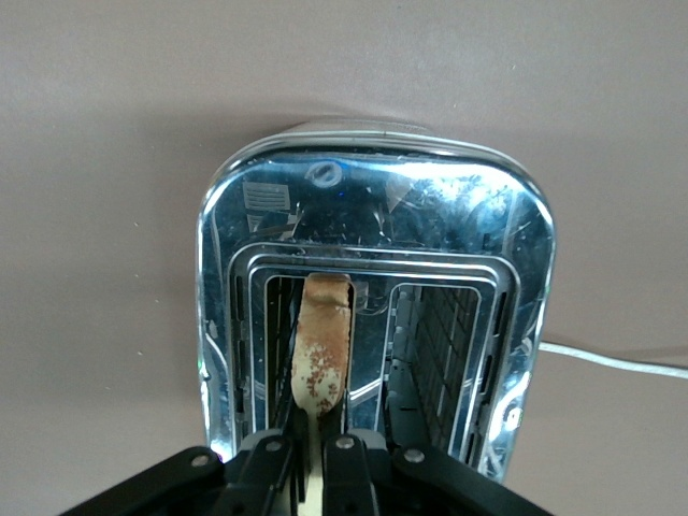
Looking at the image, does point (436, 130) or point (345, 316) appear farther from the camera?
point (436, 130)

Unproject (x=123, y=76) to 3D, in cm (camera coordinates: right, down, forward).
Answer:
(-16.9, -13.8, 31.1)

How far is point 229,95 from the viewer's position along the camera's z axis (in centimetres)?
31.5

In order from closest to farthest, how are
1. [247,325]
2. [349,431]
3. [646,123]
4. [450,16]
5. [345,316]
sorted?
[349,431]
[345,316]
[247,325]
[450,16]
[646,123]

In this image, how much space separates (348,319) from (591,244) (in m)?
0.284

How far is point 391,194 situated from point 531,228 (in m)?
0.056

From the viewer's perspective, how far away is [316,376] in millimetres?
141

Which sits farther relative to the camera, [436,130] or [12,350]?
[12,350]

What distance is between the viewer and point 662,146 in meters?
0.324

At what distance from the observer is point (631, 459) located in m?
0.433

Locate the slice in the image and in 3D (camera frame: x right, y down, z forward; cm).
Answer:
(320, 355), at (-0.9, 3.3, 14.4)

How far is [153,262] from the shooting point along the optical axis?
1.192 ft

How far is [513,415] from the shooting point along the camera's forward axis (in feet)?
0.634

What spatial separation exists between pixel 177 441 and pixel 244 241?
14.16 inches

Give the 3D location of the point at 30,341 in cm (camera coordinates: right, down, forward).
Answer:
(-30.2, 7.8, 39.3)

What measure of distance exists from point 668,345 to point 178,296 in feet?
1.492

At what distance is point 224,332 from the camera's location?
18.1 cm

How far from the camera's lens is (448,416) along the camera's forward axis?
8.25 inches
